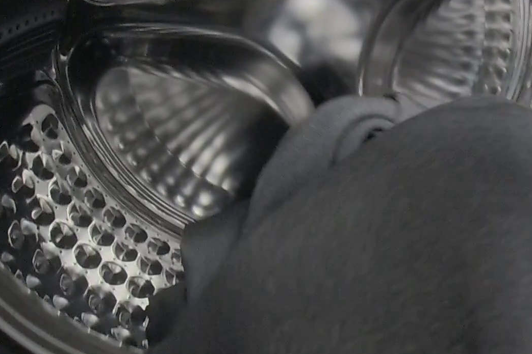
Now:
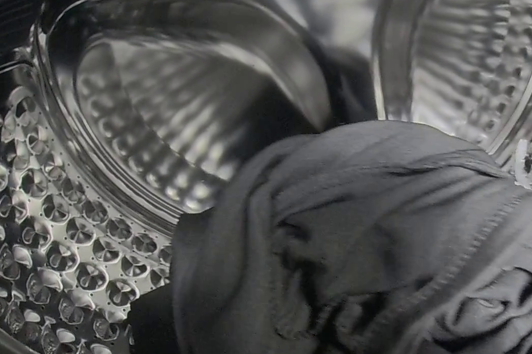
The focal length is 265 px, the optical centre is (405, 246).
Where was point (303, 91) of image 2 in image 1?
[296, 114]
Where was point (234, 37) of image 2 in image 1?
[235, 70]
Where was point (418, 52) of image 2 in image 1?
[400, 73]
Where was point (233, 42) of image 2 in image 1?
[234, 74]
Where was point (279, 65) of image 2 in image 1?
[275, 93]
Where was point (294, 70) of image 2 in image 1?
[288, 96]
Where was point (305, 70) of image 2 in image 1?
[298, 96]
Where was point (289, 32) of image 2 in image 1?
[284, 68]
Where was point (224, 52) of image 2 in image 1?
[226, 82]
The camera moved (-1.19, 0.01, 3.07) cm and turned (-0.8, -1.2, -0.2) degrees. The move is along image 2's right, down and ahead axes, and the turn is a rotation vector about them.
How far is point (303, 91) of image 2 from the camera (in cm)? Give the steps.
In image 1: (296, 114)
Lens distortion: too large to triangulate
Estimated depth ~ 17.1 cm
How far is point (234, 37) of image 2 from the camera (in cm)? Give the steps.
In image 1: (235, 70)
Lens distortion: too large to triangulate
Estimated depth ~ 13.2 cm
